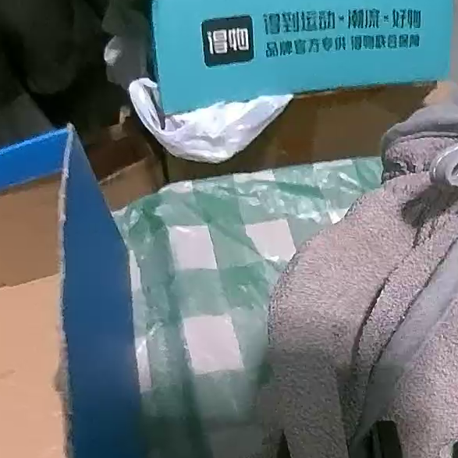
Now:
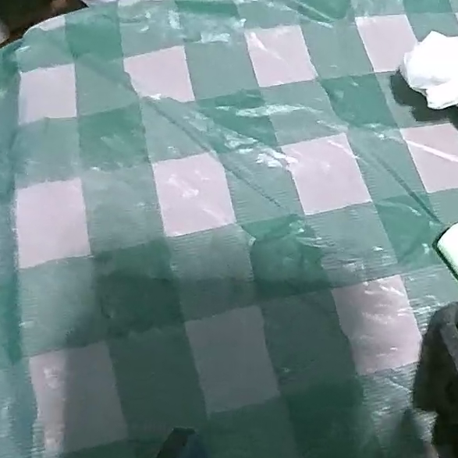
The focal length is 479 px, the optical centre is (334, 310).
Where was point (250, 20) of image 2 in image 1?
[332, 202]
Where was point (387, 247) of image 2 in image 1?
hidden
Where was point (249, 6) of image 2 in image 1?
[329, 190]
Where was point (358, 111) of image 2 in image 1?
hidden
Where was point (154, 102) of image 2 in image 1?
[273, 262]
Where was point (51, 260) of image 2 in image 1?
[216, 370]
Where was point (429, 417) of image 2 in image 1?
out of view
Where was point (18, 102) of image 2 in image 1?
[170, 251]
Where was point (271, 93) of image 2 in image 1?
hidden
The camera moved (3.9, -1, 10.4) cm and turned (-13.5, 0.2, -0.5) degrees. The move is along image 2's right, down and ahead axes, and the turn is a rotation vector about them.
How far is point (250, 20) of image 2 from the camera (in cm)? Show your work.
Match in image 1: (332, 202)
Lens distortion: too large to triangulate
Depth ≈ 20.3 cm
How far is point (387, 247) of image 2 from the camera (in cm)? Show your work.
Match in image 1: hidden, so can't triangulate
Depth ≈ 19.2 cm
